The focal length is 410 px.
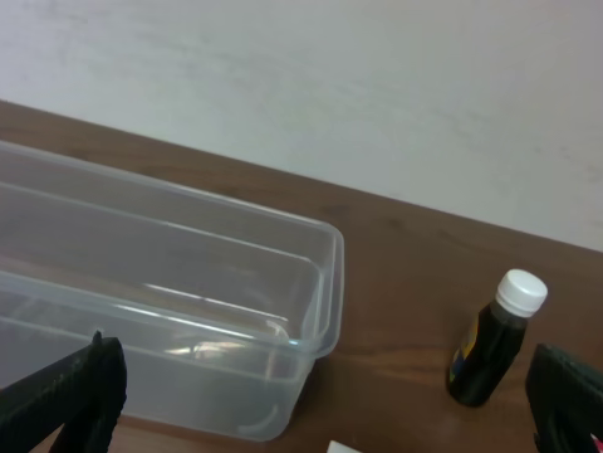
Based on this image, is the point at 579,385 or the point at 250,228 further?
the point at 250,228

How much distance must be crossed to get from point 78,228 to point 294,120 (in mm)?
332

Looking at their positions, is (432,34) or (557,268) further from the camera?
(557,268)

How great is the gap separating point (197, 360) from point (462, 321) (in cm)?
29.3

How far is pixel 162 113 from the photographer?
58.9 cm

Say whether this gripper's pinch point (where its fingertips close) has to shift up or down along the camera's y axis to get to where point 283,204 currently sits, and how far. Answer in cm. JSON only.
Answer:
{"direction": "up", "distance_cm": 6.3}

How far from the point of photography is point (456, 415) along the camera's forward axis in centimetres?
30.5

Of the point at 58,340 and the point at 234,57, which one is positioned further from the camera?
the point at 234,57

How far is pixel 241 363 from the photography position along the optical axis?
20.8 cm

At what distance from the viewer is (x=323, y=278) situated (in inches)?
11.07

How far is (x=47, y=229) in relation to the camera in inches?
12.99

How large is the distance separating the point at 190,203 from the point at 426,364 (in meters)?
0.236

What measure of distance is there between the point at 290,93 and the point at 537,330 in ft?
1.369

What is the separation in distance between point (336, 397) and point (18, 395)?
0.846ft

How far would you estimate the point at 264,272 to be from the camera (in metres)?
0.329

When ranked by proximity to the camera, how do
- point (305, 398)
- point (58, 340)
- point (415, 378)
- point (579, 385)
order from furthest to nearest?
point (415, 378) → point (305, 398) → point (58, 340) → point (579, 385)

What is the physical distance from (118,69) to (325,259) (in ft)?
1.476

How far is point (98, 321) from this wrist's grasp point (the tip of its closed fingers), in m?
0.149

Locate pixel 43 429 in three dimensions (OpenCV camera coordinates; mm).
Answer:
(-46, 36, 75)

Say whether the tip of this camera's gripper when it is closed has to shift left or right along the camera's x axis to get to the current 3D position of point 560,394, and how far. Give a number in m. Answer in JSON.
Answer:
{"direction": "right", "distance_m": 0.046}

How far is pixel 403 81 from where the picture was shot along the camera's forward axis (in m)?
0.533

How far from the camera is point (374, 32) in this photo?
50.8 centimetres

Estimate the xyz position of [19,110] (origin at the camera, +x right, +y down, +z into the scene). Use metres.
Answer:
(-0.401, -0.166, 0.600)

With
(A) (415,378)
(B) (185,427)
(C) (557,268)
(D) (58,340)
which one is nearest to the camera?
(D) (58,340)

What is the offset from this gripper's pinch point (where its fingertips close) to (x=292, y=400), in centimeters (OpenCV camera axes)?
(-1.0, 6.1, 13.0)

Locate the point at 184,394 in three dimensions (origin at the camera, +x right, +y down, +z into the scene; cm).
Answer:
(-6.5, 9.4, 23.1)

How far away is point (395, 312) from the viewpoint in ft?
1.293
